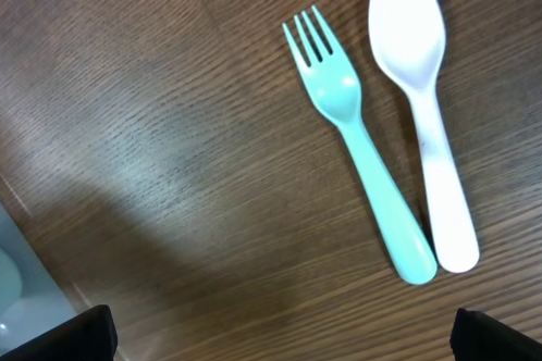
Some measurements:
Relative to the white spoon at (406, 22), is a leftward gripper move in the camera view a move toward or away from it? Away from.
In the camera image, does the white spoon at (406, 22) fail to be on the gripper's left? Yes.
